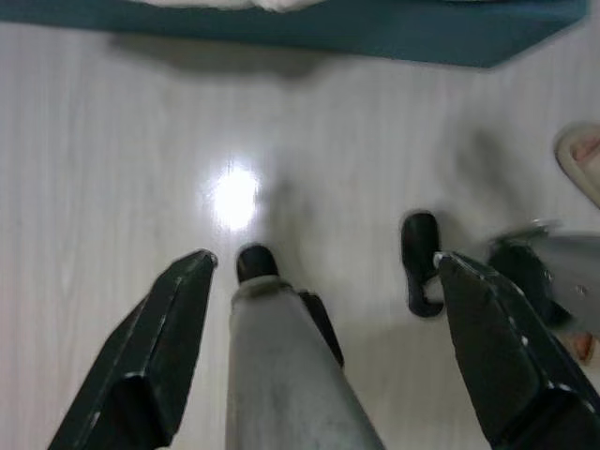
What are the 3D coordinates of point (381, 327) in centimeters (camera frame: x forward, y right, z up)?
(66.4, 13.9, -18.1)

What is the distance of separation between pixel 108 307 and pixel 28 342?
13.3 cm

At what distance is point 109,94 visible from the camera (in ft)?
1.955

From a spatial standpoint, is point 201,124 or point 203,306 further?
point 201,124

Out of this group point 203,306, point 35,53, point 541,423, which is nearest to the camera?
point 541,423

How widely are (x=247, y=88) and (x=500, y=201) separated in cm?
48.3

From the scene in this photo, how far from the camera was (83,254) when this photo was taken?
1.985ft

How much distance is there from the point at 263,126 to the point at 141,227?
0.849 feet

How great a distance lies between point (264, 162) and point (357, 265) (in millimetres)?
234

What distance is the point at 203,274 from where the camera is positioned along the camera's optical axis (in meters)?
0.101

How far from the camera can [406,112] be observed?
652 mm

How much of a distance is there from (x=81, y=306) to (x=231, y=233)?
0.266 metres

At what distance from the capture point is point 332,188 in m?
0.644

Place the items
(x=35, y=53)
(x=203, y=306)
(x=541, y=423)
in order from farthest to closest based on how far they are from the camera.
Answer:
(x=35, y=53) > (x=203, y=306) > (x=541, y=423)

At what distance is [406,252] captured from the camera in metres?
0.620

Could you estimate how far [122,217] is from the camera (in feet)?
1.998

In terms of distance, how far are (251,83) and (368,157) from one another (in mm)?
229

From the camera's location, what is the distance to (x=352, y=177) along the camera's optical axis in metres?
0.647

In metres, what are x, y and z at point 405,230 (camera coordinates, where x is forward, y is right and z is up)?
(0.623, 0.170, -0.009)

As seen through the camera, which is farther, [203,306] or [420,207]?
[420,207]

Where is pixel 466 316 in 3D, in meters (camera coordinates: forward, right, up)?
(0.095, 0.041, -0.023)

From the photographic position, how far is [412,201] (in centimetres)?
66.1
